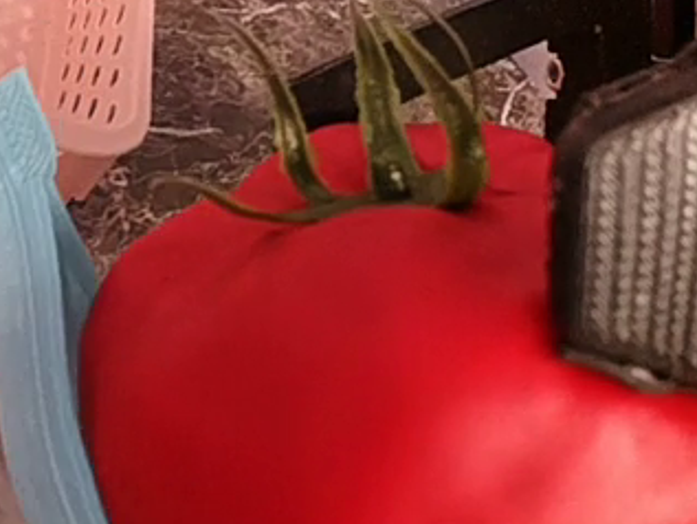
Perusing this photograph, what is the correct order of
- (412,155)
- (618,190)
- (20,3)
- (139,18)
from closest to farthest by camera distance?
(618,190), (412,155), (139,18), (20,3)

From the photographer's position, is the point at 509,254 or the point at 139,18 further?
the point at 139,18

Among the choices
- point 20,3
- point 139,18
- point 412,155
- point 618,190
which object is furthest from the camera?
point 20,3

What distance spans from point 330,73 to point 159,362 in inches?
2.21

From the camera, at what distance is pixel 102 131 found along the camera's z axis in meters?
0.188

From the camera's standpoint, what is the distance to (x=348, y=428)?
54 mm

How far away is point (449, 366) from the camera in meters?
0.053

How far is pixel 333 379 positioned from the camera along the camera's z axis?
0.181ft

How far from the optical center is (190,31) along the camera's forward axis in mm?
363

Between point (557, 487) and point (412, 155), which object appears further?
point (412, 155)

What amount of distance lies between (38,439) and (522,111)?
540 mm

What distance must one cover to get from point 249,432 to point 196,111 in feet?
0.980

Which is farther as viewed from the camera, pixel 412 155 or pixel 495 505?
pixel 412 155

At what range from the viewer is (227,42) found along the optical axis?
37.8cm

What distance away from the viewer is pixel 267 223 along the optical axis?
0.236 feet

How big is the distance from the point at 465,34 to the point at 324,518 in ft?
0.273

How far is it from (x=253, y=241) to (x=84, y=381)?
24 millimetres

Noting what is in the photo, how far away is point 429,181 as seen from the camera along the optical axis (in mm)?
70

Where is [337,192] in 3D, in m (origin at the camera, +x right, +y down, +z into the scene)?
(-0.001, -0.007, 0.077)

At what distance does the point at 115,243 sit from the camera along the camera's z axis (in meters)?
0.275

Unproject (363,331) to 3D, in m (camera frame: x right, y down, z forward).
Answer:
(0.001, 0.005, 0.056)

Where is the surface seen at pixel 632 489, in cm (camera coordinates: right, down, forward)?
(2.2, 1.7, 5.3)

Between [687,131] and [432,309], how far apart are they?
0.022m
